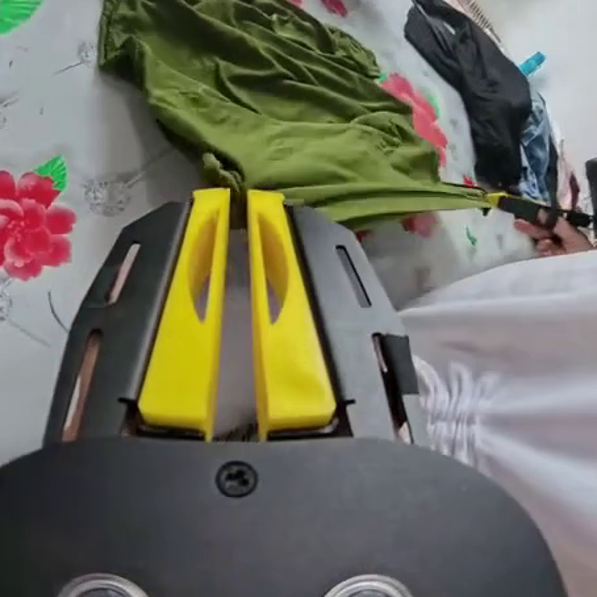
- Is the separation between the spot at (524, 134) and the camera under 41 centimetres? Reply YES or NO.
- NO
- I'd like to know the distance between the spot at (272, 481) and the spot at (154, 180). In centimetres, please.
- About 28.9 centimetres.
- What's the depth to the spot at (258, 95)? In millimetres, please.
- The depth is 383 millimetres.
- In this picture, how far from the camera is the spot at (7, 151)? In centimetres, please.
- Looks like 20.3 centimetres.
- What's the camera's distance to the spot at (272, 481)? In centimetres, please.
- It's about 5.6 centimetres away.
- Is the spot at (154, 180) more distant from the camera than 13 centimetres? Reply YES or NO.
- YES
